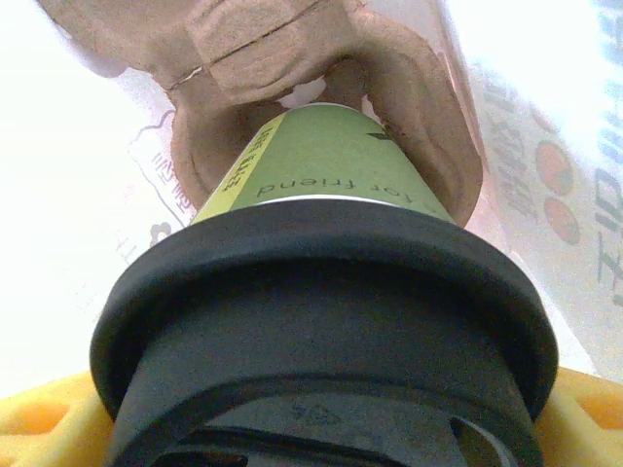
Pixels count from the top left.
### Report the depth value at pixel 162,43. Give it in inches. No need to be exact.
5

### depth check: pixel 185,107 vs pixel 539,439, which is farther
pixel 185,107

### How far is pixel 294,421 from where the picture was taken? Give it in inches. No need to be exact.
3

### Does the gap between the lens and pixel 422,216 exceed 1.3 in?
Yes

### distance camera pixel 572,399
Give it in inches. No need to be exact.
3

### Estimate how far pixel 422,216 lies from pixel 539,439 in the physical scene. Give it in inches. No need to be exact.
2

